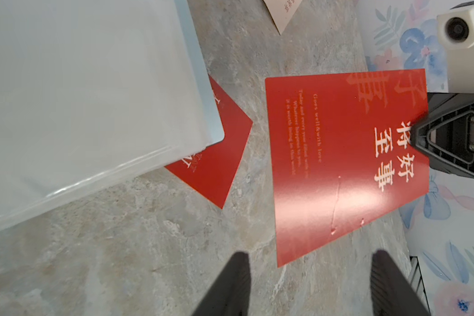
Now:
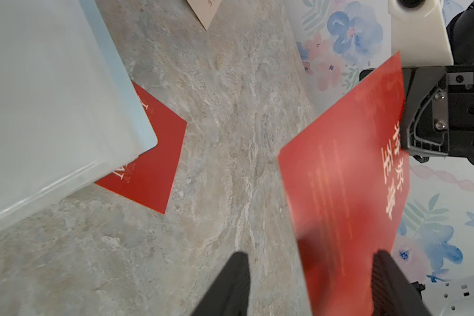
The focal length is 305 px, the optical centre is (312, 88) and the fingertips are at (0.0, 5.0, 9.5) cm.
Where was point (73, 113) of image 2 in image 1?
[155, 98]
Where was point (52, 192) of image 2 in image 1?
[128, 168]
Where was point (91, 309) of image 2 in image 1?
[146, 289]
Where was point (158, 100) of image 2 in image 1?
[229, 96]
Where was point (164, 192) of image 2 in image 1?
[224, 187]
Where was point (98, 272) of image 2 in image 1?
[157, 254]
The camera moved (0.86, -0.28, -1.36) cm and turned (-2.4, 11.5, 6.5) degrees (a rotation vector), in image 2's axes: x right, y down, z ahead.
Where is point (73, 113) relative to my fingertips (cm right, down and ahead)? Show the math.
In image 1: (155, 98)
Lens distortion: small
Corrected for the turn = (155, 98) rotated by (2.4, -11.5, -6.5) degrees = (70, 110)
Parallax in x = 70 - 73 = -3 px, too small to triangulate
Depth ~ 21.3 cm
Right of the camera ~ -16.6 cm
Down from the camera ~ 1.6 cm
Offset = (right, down, depth) - fingertips = (-16.6, 1.6, 21.3) - (0.0, 5.0, 9.5) = (-16.6, -3.4, 11.8) cm
Would the fingertips close on that exact spot? no
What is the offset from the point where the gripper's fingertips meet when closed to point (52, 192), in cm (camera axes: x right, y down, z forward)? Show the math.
In image 1: (128, 168)
Lens distortion: small
Corrected for the turn = (128, 168) rotated by (2.4, -11.5, -6.5) degrees = (47, 193)
Parallax in x = 47 - 52 = -5 px, too small to triangulate
Depth ~ 18.2 cm
Right of the camera ~ -15.5 cm
Down from the camera ~ 5.8 cm
Offset = (right, down, depth) - fingertips = (-15.5, 5.8, 18.2) - (0.0, 5.0, 9.5) = (-15.5, 0.8, 8.7) cm
Would the fingertips close on that exact spot? no
